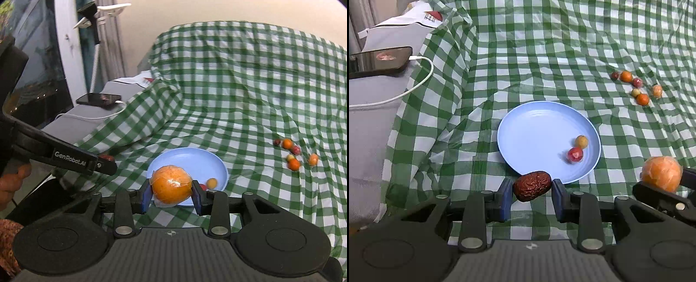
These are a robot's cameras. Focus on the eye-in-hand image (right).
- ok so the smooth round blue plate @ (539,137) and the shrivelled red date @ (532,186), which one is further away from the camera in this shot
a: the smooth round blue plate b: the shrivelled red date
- a: the smooth round blue plate
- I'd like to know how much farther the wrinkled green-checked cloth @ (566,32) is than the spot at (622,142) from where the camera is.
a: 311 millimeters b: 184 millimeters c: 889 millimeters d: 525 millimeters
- b: 184 millimeters
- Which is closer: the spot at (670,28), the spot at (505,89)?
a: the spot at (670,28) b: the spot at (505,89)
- b: the spot at (505,89)
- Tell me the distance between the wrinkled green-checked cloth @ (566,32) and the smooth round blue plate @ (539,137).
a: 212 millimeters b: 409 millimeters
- b: 409 millimeters
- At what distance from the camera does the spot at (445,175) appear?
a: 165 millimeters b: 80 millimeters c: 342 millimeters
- c: 342 millimeters
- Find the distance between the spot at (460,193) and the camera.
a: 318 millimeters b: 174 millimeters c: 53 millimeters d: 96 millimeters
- a: 318 millimeters
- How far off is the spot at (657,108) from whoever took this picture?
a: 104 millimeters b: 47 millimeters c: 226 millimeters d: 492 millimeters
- d: 492 millimeters
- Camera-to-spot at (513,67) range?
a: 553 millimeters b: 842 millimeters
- a: 553 millimeters
